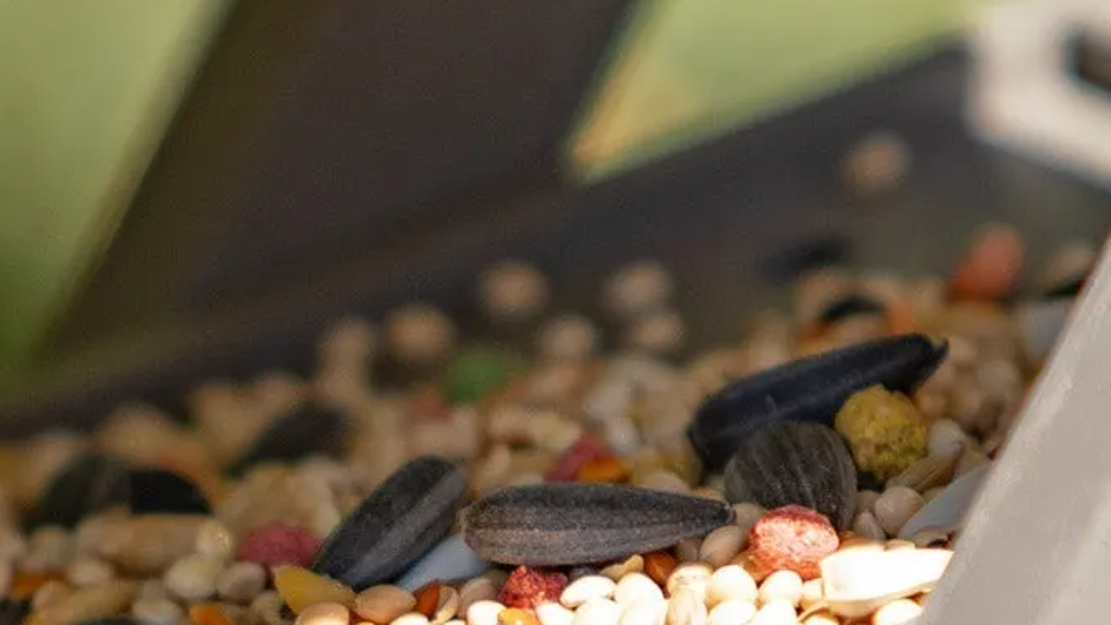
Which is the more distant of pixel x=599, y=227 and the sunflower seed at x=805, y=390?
Probably pixel x=599, y=227.

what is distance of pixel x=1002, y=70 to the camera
37.9 centimetres from the camera.

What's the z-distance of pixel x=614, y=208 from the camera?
It's about 37.3 centimetres away.

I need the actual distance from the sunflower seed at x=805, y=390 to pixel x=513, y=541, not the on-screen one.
Close to 1.9 centimetres.

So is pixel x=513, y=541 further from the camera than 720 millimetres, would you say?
no

